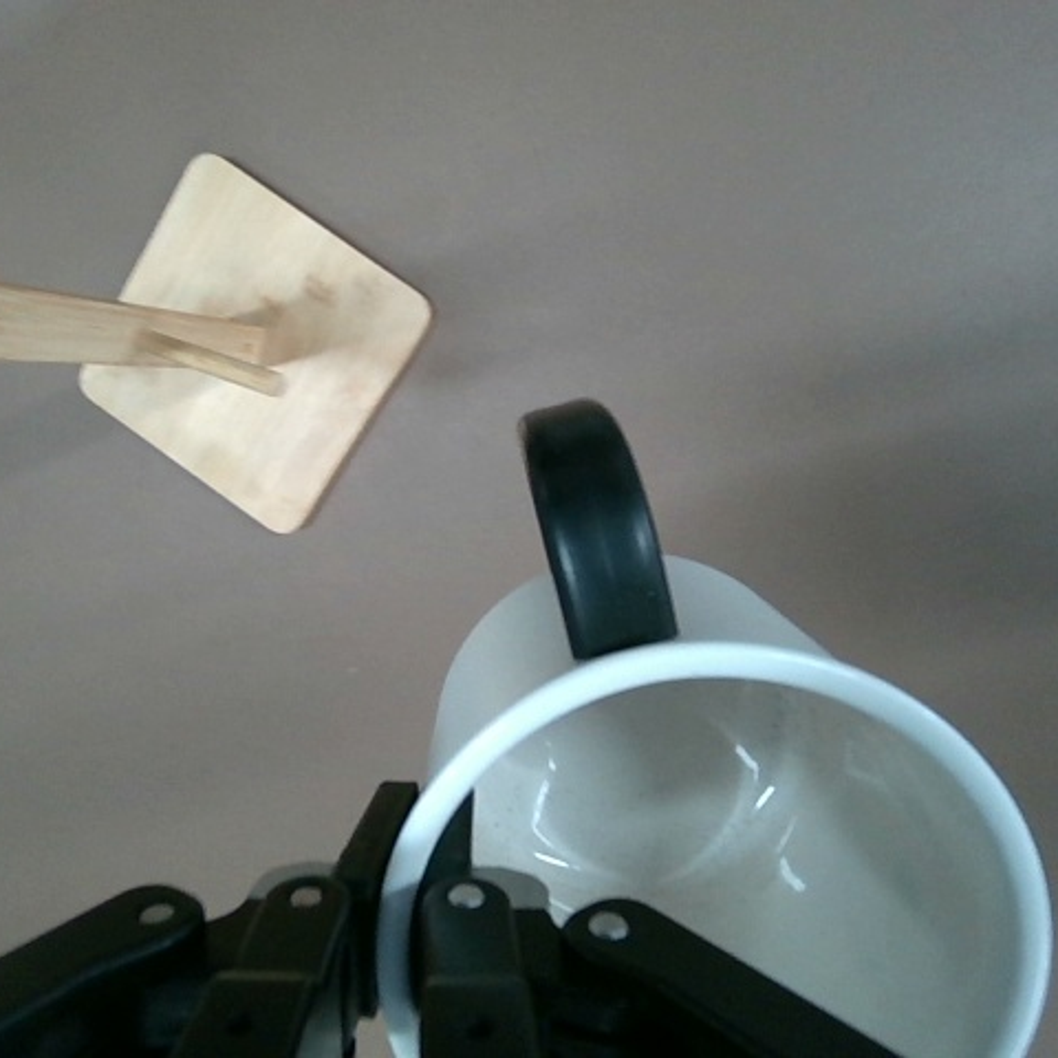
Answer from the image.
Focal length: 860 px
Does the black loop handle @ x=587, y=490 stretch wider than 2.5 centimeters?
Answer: no
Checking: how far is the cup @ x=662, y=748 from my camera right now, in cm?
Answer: about 19.3 centimeters
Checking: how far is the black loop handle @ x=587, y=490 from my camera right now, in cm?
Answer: about 11.4 centimeters
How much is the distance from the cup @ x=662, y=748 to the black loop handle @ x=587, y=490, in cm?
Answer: about 10.0 centimeters
